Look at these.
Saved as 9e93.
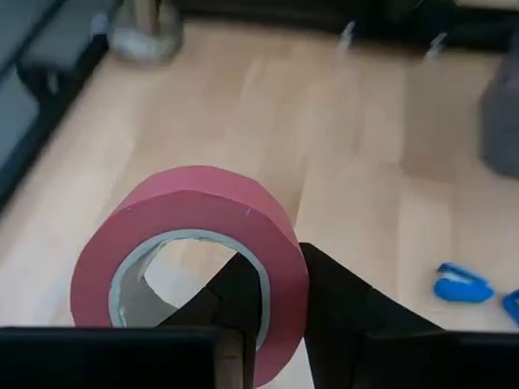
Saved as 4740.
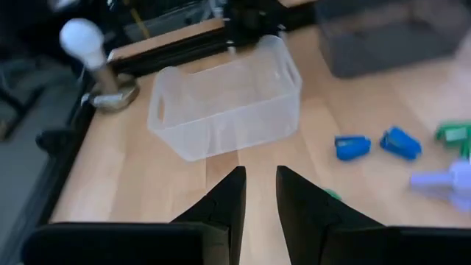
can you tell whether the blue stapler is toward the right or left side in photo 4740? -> right
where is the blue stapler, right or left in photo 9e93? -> right
